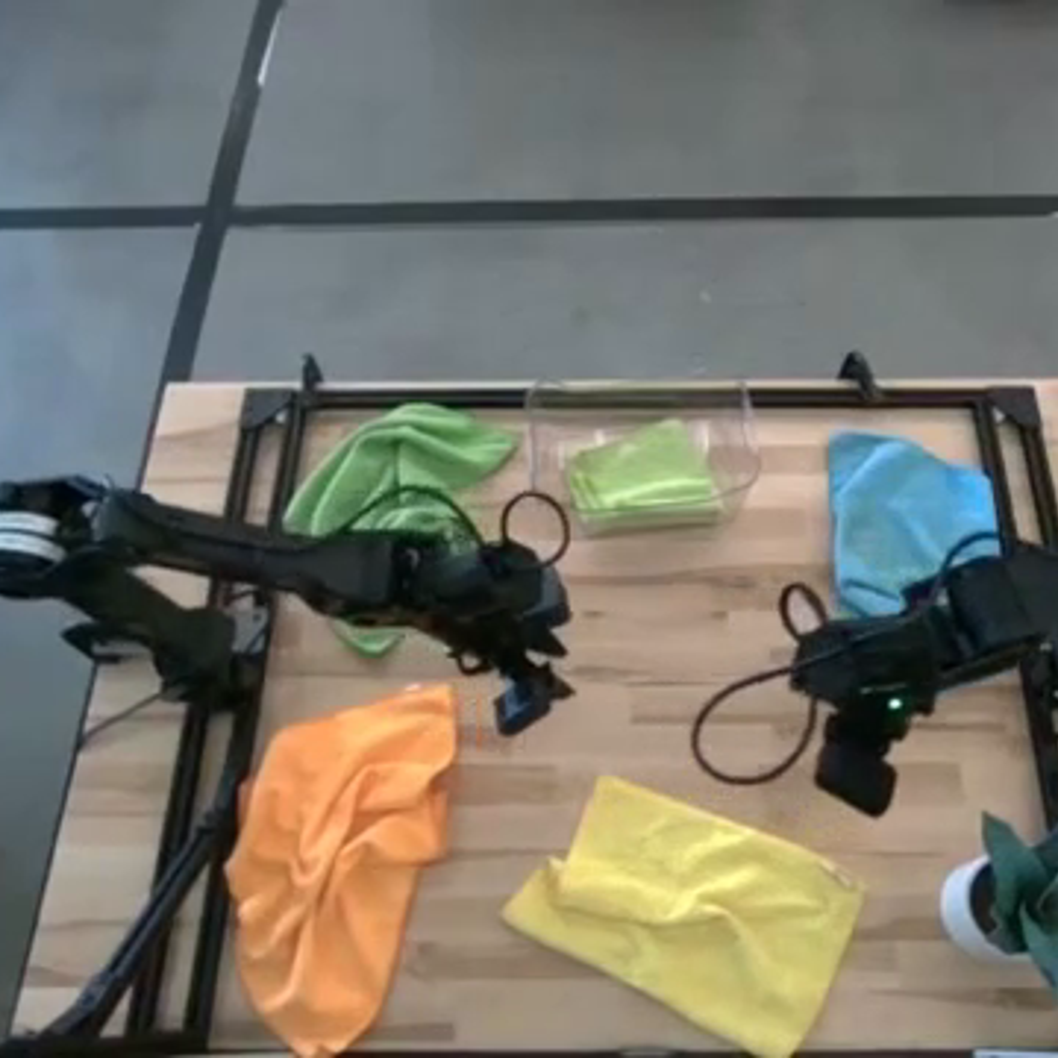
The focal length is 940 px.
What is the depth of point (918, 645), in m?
0.684
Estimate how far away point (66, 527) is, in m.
0.705
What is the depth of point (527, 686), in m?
0.829
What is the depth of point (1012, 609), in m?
0.659
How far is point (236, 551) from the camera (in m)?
0.709
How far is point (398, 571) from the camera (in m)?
0.771
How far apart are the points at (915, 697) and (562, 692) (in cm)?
33.6
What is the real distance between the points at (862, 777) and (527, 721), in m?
0.288
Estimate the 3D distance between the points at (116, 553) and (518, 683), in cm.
34.1
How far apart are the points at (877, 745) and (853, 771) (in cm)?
5.4
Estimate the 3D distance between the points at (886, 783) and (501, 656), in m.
0.351
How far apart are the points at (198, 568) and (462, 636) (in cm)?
22.7
